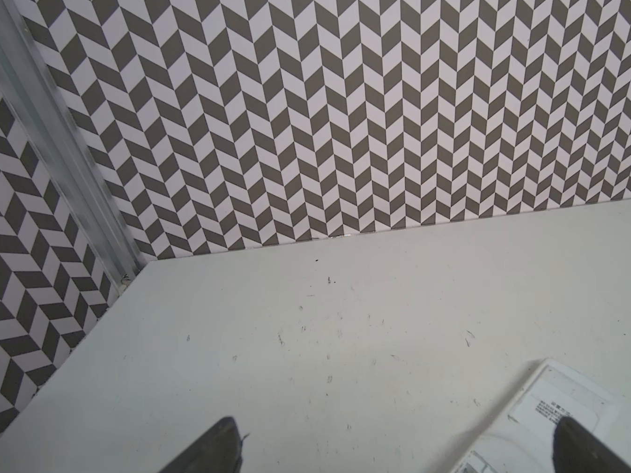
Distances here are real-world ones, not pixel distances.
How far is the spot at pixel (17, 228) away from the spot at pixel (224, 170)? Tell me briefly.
It comes to 20.4 centimetres.
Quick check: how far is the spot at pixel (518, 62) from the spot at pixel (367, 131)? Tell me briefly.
I get 21.9 centimetres.
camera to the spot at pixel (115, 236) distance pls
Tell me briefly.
Roughly 48.6 centimetres.
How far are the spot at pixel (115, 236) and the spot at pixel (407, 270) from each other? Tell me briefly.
Straight line: 38.4 centimetres.
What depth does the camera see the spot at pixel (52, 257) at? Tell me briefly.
Roughly 43.7 centimetres.
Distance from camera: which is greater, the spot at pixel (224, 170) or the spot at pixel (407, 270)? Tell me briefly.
The more distant is the spot at pixel (224, 170).
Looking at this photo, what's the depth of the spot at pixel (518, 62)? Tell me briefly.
The camera is 38.3 centimetres from the spot at pixel (518, 62).
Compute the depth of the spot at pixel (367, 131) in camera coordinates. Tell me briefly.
43.4 centimetres or so.
